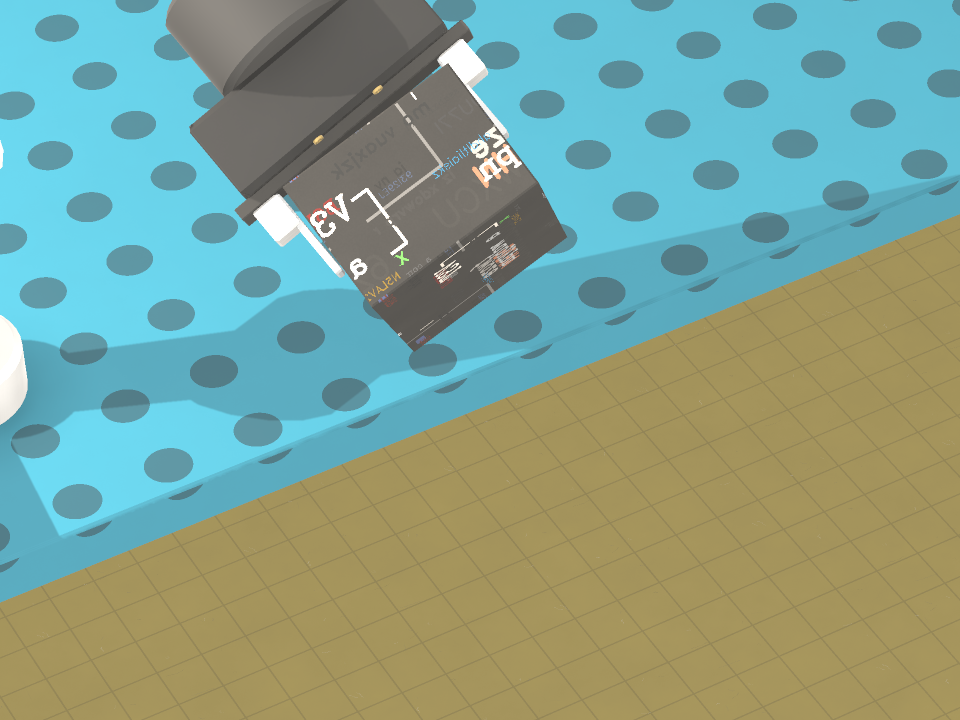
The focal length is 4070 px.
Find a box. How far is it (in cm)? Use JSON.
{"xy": [427, 208], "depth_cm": 170.9}
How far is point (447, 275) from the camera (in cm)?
175.3
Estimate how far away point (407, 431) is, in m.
2.191
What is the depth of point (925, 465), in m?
3.208
